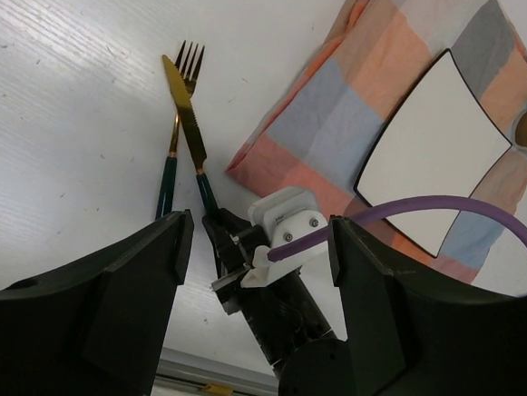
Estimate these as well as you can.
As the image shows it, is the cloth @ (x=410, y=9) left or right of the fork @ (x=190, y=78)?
right

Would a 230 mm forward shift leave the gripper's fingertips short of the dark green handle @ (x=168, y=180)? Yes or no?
no

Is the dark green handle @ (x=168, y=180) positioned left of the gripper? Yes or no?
yes

